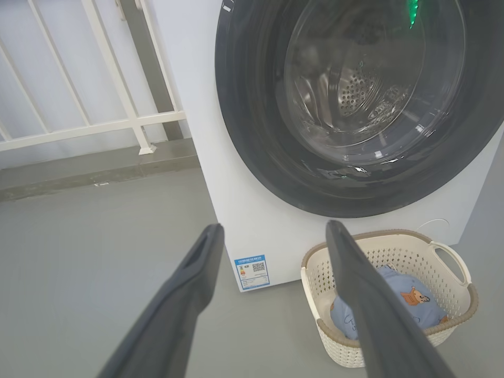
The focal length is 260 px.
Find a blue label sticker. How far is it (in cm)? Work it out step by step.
Pixel: (251, 265)
Edge pixels: (238, 275), (266, 269)
Apparent size = sqrt((266 - 238)^2 + (275 - 269)^2) = 29 px
Real size ≈ 6.1 cm
Distance = focal length * real size / apparent size = 260 * 6.1 / 29 = 54.7 cm
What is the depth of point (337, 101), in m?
0.453
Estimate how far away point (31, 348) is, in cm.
53.6
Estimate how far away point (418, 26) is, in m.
0.401
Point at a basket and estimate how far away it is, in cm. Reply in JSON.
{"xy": [400, 247], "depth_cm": 57.3}
